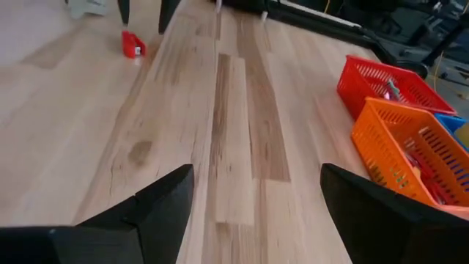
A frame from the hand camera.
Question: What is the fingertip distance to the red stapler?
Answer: Roughly 27.7 cm.

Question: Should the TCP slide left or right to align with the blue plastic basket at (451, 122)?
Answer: Right.

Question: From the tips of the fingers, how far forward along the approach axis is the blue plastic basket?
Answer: Roughly 22.6 cm.

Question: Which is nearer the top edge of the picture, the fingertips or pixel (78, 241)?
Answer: The fingertips.

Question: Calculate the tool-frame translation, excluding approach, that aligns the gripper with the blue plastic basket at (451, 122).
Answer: Right 29.4 cm, down 5.0 cm.

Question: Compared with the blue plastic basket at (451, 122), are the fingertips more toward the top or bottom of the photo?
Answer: Bottom.

